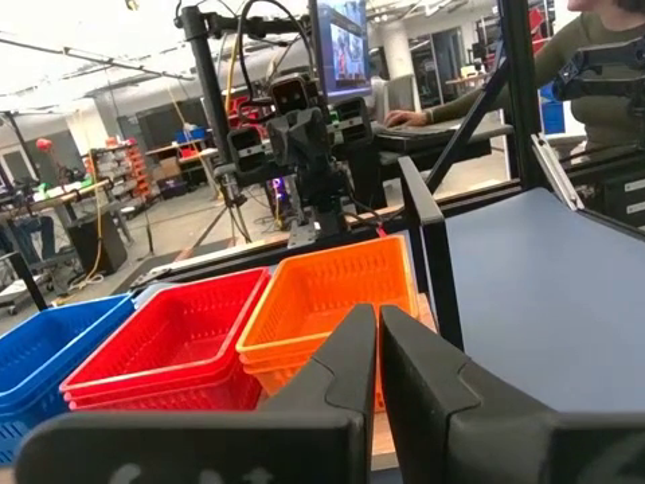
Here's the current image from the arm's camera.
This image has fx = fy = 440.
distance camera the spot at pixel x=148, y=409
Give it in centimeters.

31.9 cm

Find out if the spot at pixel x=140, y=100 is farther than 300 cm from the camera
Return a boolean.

True

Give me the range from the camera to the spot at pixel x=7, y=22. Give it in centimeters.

377.4 cm

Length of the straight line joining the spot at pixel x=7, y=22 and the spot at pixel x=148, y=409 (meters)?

4.731 m

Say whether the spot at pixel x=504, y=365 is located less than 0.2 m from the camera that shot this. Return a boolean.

False

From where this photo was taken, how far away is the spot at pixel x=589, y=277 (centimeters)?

37.3 cm

